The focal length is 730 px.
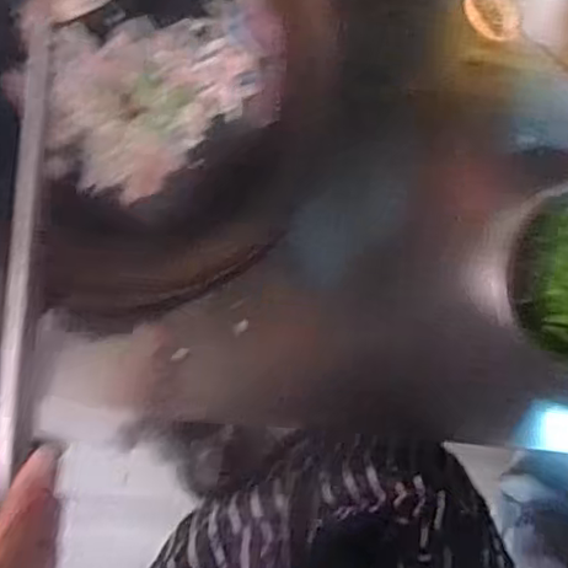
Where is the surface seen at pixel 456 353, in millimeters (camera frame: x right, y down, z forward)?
(183, 71, 755)

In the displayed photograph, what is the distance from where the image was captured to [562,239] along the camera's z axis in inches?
24.07

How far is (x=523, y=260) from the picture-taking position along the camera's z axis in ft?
1.966

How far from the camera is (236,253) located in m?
0.605

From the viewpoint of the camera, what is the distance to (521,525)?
1.286m

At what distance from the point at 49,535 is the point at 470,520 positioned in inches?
14.53

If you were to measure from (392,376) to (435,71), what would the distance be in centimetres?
32.2

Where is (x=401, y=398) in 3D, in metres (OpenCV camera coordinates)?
(0.127, 0.119, 0.776)

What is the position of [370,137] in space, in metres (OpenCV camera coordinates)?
(0.085, -0.141, 0.680)

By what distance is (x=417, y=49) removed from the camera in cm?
65.9

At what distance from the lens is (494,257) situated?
607mm

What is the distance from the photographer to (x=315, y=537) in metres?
0.573

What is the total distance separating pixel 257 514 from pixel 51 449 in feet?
1.049

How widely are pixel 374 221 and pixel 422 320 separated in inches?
5.10

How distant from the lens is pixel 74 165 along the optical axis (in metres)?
0.660

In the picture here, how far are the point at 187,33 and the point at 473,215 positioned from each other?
341 mm

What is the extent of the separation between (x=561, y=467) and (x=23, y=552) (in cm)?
104.6

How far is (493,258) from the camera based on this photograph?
60.9 cm
